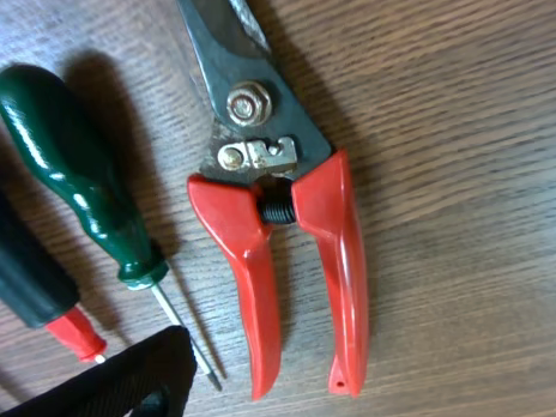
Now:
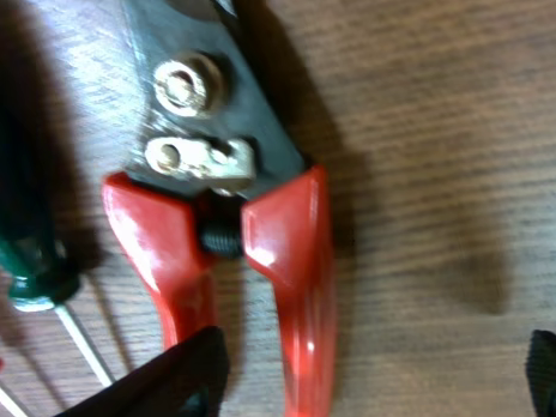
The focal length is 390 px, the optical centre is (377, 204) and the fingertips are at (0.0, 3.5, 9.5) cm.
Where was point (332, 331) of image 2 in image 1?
[364, 274]
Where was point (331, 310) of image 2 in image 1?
[362, 257]
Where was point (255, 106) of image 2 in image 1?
[294, 112]
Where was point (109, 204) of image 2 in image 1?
[192, 197]
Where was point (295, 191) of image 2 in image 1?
[327, 168]
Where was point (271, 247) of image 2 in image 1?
[315, 212]
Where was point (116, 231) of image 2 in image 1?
[200, 216]
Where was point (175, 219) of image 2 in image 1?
[243, 202]
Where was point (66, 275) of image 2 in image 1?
[157, 259]
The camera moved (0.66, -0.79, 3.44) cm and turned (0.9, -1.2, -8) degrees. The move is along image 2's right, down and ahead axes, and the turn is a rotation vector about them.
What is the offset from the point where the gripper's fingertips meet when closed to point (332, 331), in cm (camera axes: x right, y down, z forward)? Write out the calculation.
Same point in image 1: (364, 274)
Lens distortion: small
Corrected for the turn = (364, 274) rotated by (-0.9, 1.2, 8) degrees = (362, 278)
Shift in y = 278 − 331 = -53 px
Pixels from centre = 278 − 204 = 74 px
Depth = (focal length × move down − pixels from centre × move ahead) / shift = (390 × (-0.79) − 74 × 3.44) / (-53) = (-308.1 − 254.56) / (-53) = -562.66 / (-53) = 10.6 cm
Right of the camera = (x − centre x) × depth / focal length = (332 − 377) × 10.6 / 390 = -1.2 cm
Down from the camera = (y − centre y) × depth / focal length = (331 − 204) × 10.6 / 390 = 3.5 cm
From the fingertips = (right, down, depth) − fingertips = (-1.2, 3.5, 10.6) − (0.0, 3.5, 9.5) = (-1.2, 0.0, 1.1) cm
Between the fingers? maybe
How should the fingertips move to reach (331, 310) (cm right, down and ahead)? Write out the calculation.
Same point in image 1: (362, 257)
Lens distortion: small
Corrected for the turn = (362, 257) rotated by (-0.9, 1.2, 8) degrees = (362, 261)
Shift in y = 261 − 310 = -49 px
Pixels from centre = 261 − 204 = 57 px
Depth = (focal length × move down − pixels from centre × move ahead) / shift = (390 × (-0.79) − 57 × 3.44) / (-49) = (-308.1 − 196.08) / (-49) = -504.18 / (-49) = 10.3 cm
Right of the camera = (x − centre x) × depth / focal length = (331 − 377) × 10.3 / 390 = -1.2 cm
Down from the camera = (y − centre y) × depth / focal length = (310 − 204) × 10.3 / 390 = 2.8 cm
From the fingertips = (right, down, depth) − fingertips = (-1.2, 2.8, 10.3) − (0.0, 3.5, 9.5) = (-1.2, -0.7, 0.8) cm
Between the fingers? maybe
